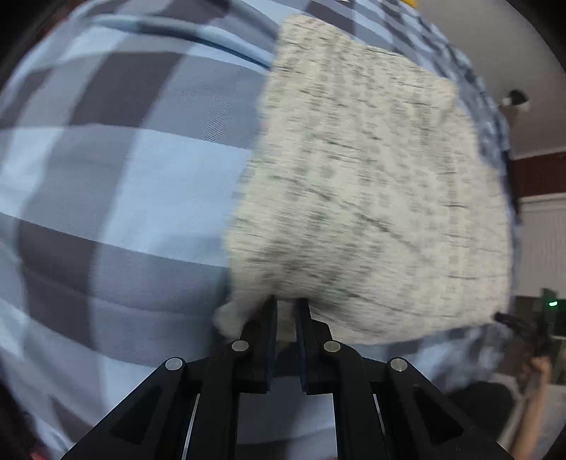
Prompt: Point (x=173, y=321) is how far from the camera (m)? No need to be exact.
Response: 0.11

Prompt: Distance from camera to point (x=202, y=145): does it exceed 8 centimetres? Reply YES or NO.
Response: YES

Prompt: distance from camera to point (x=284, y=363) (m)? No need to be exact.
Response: 0.14

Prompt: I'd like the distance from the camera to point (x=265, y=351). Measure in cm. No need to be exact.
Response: 8

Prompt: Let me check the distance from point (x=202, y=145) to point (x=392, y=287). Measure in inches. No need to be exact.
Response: 6

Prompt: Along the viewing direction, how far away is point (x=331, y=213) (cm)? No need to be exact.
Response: 12

